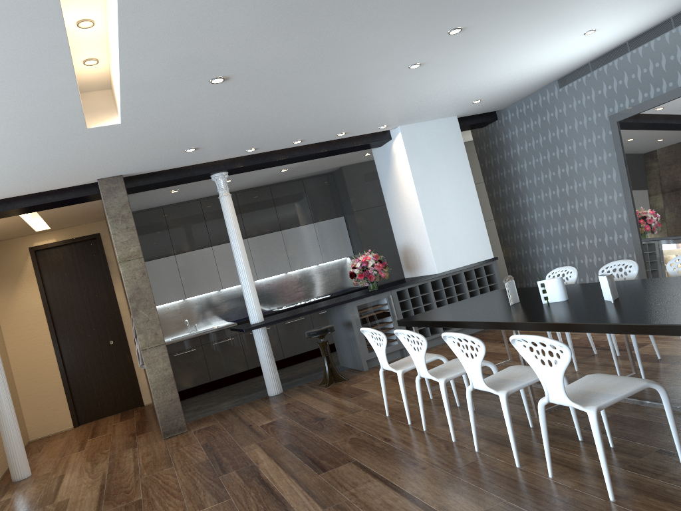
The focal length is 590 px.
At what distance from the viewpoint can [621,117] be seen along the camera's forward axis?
6.80 meters

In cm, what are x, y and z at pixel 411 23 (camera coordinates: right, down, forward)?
(52, -171, 436)

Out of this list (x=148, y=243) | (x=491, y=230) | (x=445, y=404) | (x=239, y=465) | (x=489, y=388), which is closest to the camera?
(x=489, y=388)

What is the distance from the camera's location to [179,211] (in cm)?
949

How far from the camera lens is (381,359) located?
5051 mm

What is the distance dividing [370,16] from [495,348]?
4.22 meters

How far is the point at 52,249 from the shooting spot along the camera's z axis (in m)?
9.11

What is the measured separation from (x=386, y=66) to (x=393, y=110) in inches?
69.3

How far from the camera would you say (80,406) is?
9.02 m

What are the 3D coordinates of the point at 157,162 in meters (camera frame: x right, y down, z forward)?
(-2.02, -1.03, 6.52)

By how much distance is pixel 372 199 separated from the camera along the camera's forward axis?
10206mm

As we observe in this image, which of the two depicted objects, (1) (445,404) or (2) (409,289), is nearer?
(1) (445,404)

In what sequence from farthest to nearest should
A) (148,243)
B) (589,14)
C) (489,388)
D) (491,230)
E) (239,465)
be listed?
(491,230)
(148,243)
(589,14)
(239,465)
(489,388)

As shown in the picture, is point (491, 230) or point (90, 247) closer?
point (90, 247)

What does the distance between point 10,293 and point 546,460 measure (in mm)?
8125

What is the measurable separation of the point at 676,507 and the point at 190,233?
26.5ft

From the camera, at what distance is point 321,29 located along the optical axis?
4.04 meters

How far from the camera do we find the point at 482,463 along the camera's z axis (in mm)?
3645

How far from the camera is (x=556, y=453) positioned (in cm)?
351

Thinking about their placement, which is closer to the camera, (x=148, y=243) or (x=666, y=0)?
(x=666, y=0)

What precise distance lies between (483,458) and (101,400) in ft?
23.5

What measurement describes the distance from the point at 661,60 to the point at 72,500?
7.19m

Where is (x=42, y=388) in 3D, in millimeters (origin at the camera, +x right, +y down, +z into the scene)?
(-4437, 1988, 8792)
